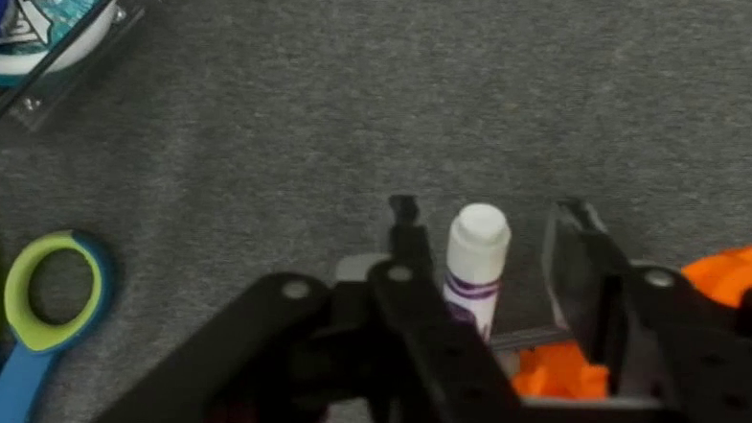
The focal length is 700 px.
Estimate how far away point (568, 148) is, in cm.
32.0
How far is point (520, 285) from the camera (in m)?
0.31
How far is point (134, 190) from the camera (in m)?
0.30
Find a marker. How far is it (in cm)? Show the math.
Pixel: (479, 235)
Opposite edges: (446, 263), (500, 274)
Apparent size = sqrt((500 - 446)^2 + (274 - 263)^2) = 55 px
Actual size: about 1.4 cm
Depth = focal length * actual size / apparent size = 700 * 1.4 / 55 = 17.8 cm
